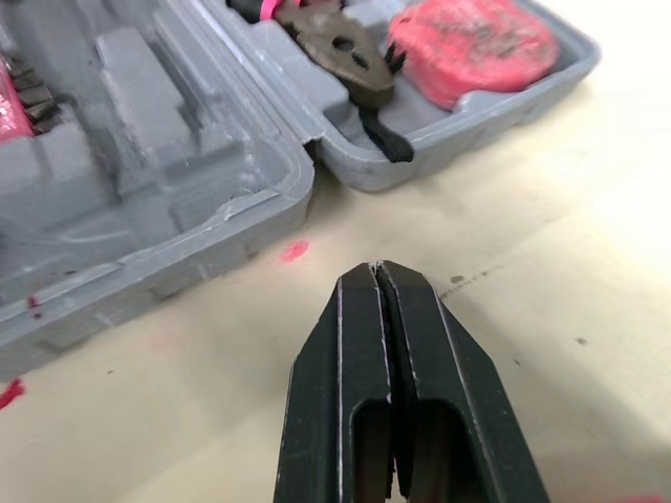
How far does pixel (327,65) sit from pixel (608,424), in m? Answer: 0.138 m.
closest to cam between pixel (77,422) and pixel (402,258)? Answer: Pixel (77,422).
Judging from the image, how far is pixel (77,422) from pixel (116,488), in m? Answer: 0.020 m.
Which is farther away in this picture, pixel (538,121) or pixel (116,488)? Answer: Pixel (538,121).
